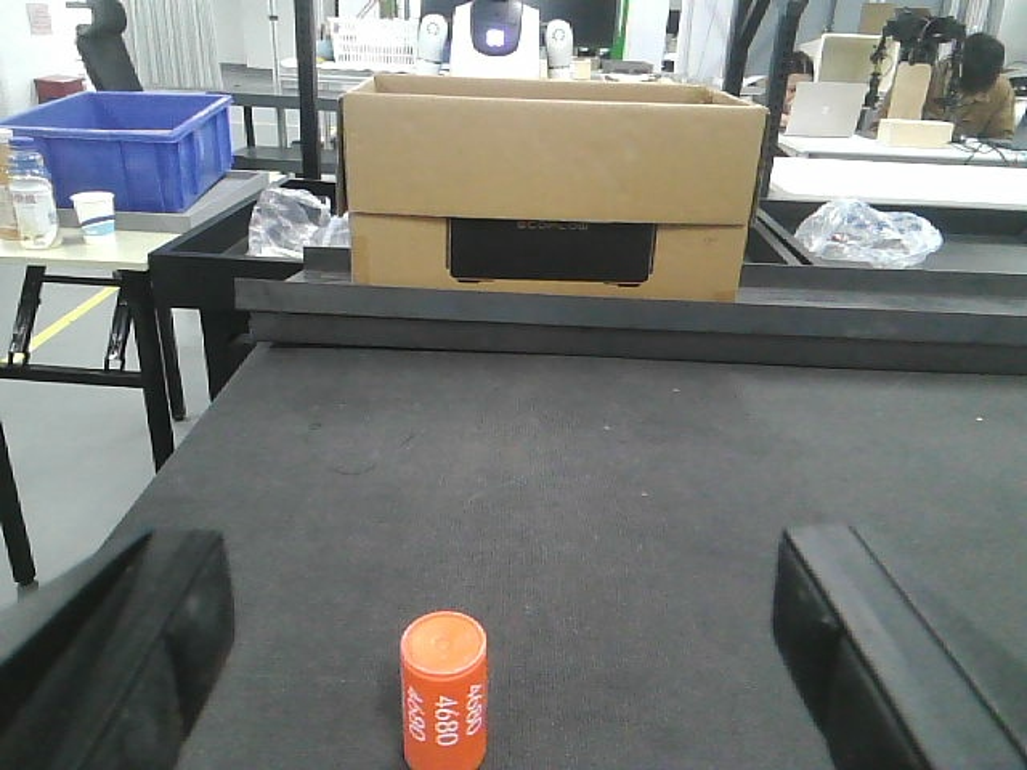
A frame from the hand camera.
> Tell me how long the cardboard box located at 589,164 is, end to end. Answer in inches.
17.9
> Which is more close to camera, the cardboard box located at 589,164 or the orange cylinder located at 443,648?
orange cylinder
